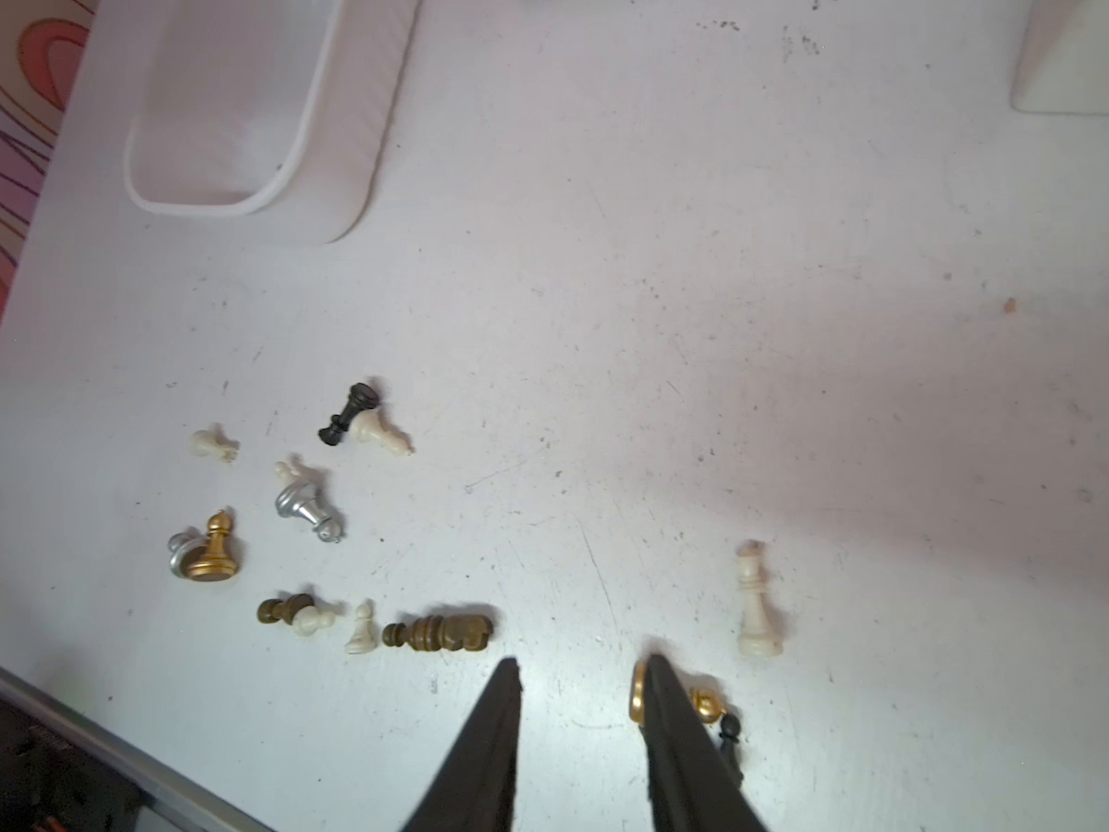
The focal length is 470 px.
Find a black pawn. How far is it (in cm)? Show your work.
Pixel: (364, 400)
Endpoints: (321, 439), (372, 388)
Apparent span = √((372 − 321)² + (439 − 388)²) = 72 px
Real span ≈ 4.6 cm
Depth = focal length × real span ÷ apparent span = 470 × 4.6 ÷ 72 = 30.0 cm
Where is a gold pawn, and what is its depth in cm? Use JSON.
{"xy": [212, 567], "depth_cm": 29.6}
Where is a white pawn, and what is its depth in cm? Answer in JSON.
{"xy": [757, 643], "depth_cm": 19.9}
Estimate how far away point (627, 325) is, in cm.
25.7
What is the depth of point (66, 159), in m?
0.464
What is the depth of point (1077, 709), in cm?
17.7
